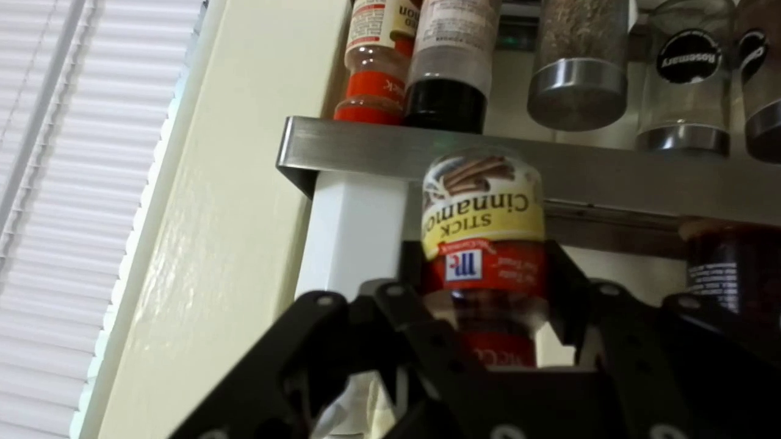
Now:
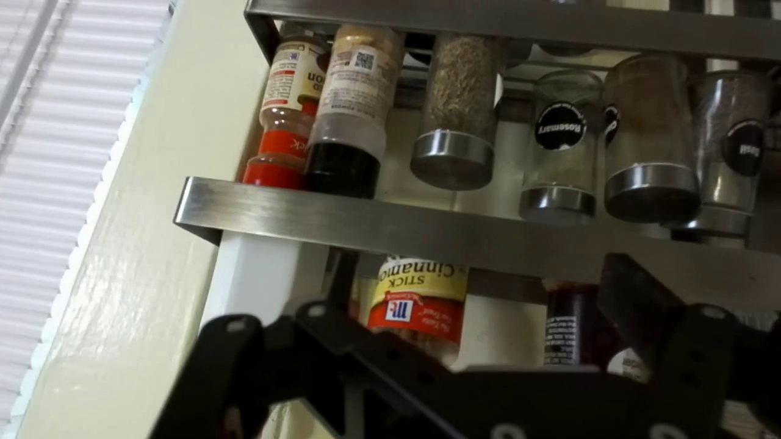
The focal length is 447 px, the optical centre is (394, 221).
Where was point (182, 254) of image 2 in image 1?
[267, 206]
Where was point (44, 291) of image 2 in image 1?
[112, 253]
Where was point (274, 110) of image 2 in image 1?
[363, 49]
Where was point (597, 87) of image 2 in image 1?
[728, 14]
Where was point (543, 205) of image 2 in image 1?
[667, 145]
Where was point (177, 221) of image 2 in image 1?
[279, 163]
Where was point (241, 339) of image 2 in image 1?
on the gripper
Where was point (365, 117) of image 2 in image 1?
[474, 50]
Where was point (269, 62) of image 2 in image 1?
[351, 1]
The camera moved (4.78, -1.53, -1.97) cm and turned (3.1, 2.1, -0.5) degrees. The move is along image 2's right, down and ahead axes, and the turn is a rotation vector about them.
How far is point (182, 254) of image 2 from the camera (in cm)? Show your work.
Same point in image 1: (267, 206)
Lens distortion: small
Corrected for the turn = (267, 206) rotated by (-3.1, -2.1, 0.5) degrees = (249, 229)
Shift in x = 249 - 182 = 67 px
Pixels from centre = 249 - 394 = -145 px
Depth = (focal length * move right - pixels from centre * move ahead) / shift = (447 * 4.78 - (-145) * (-1.97)) / 67 = (2136.66 - 285.65) / 67 = 1851.01 / 67 = 27.6 cm
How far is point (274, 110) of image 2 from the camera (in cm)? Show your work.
Same point in image 1: (363, 49)
Lens distortion: small
Corrected for the turn = (363, 49) rotated by (-3.1, -2.1, 0.5) degrees = (349, 75)
Shift in x = 349 - 274 = 75 px
Pixels from centre = 349 - 394 = -45 px
Depth = (focal length * move right - pixels from centre * move ahead) / shift = (447 * 4.78 - (-45) * (-1.97)) / 75 = (2136.66 - 88.65) / 75 = 2048.01 / 75 = 27.3 cm
